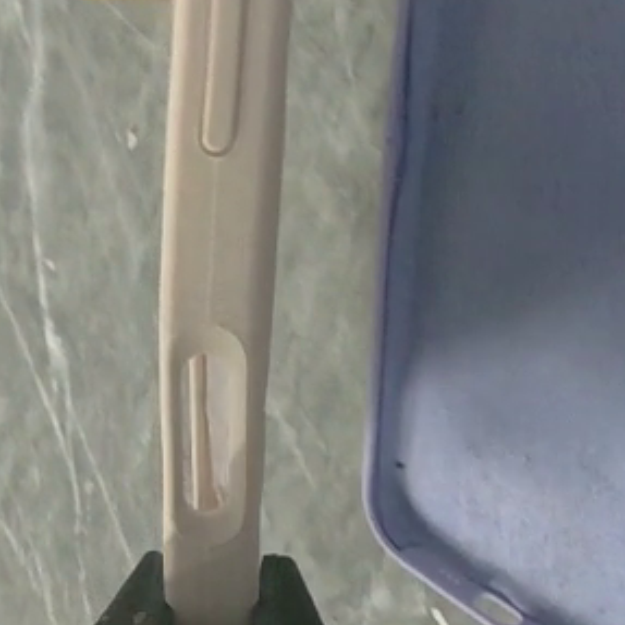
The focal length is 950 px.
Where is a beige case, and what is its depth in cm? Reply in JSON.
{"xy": [240, 1], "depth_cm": 9.5}
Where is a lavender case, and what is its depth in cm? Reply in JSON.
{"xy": [619, 157], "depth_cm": 15.0}
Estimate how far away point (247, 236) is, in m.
0.102
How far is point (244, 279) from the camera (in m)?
0.103
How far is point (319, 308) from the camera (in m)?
0.220
